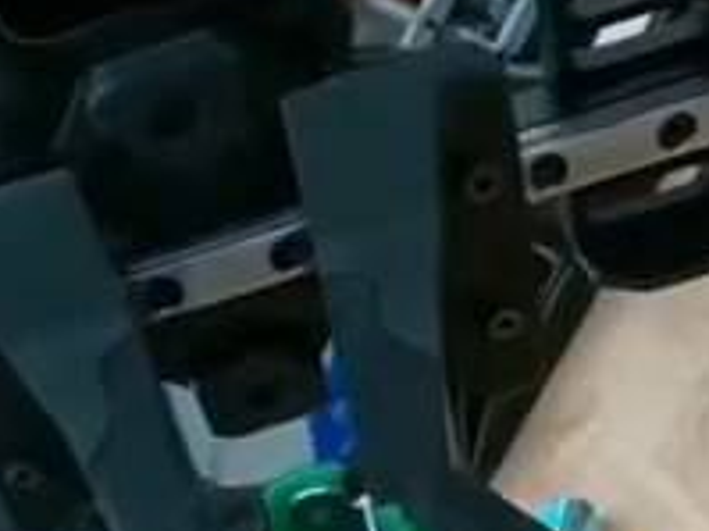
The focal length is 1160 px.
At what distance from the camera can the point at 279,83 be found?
17.9 cm

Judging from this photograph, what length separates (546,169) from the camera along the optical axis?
0.186 meters

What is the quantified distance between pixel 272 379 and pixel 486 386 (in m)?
0.037

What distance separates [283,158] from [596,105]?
5.0 cm

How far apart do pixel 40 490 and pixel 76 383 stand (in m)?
0.033

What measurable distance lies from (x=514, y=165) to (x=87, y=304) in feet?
0.206

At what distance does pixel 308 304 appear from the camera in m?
0.191

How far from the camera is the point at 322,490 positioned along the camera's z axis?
10.6 cm

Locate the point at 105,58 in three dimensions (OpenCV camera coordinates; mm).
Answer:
(-39, -32, 176)

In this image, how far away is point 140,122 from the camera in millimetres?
175

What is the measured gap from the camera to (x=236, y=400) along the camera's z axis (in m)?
0.197

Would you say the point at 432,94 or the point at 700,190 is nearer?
the point at 432,94

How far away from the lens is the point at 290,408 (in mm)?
200

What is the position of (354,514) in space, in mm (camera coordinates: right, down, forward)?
(0, 23, 105)

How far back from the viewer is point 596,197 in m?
0.202

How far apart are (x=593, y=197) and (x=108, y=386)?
0.095 metres

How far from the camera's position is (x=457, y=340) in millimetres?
175

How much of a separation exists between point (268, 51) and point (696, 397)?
401 mm

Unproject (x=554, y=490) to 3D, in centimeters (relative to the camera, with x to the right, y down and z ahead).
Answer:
(10.2, 11.8, 61.3)
